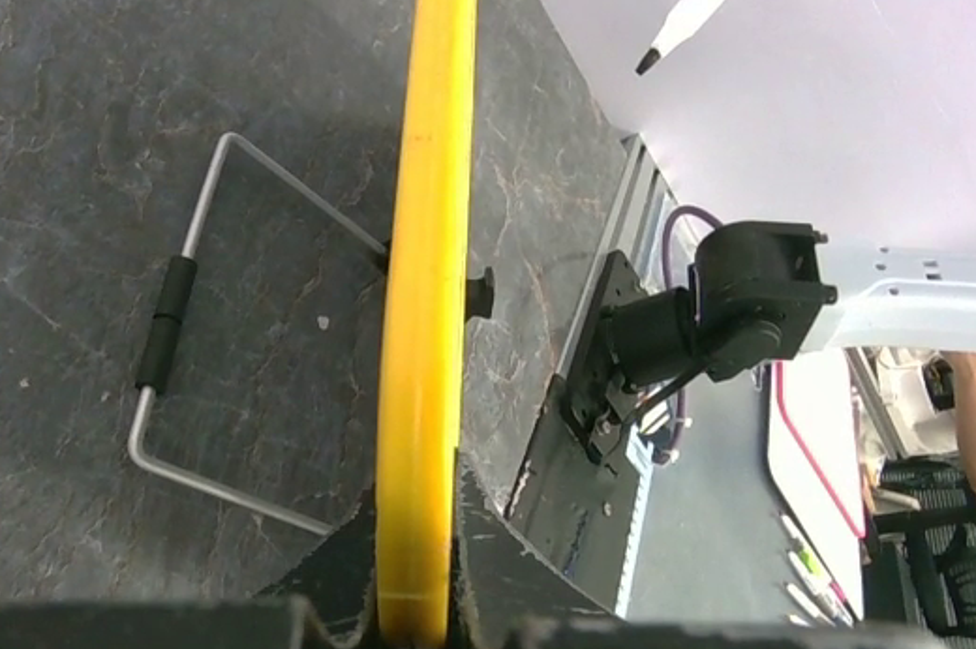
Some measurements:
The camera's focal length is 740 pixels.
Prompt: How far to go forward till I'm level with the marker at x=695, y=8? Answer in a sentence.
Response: The forward offset of the marker at x=695, y=8 from the gripper's fingertips along the approach axis is 11.3 centimeters.

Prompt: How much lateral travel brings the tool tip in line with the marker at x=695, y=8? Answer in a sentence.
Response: The off-center distance of the marker at x=695, y=8 from the gripper centerline is 7.1 centimeters to the right.

